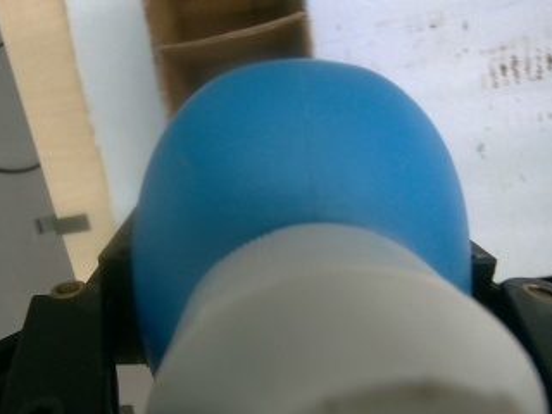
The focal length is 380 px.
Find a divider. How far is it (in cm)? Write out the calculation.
Pixel: (226, 42)
Edges: (154, 58), (308, 28)
Size in the image = √((308 - 154)² + (58 - 28)²) = 157 px
Actual size ≈ 9.9 cm
Distance = focal length · actual size / size in the image = 380 · 9.9 / 157 = 24.0 cm
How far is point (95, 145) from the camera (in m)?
0.438
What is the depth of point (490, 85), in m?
0.386
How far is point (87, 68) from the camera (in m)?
0.410
